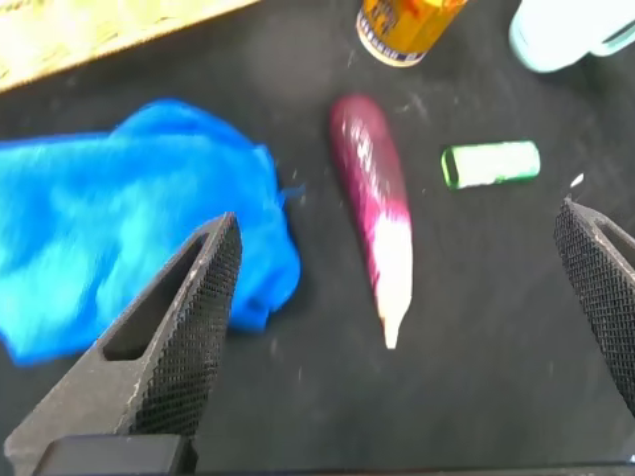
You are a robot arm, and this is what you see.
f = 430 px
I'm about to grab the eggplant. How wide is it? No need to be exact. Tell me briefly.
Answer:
The eggplant: about 34 mm.
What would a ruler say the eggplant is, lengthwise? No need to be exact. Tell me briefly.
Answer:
Around 150 mm, longest side.
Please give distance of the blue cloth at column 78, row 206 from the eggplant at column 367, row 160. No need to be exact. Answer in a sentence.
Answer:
It's about 163 mm.
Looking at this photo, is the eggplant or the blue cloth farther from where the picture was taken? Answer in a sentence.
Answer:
I'd go with the eggplant.
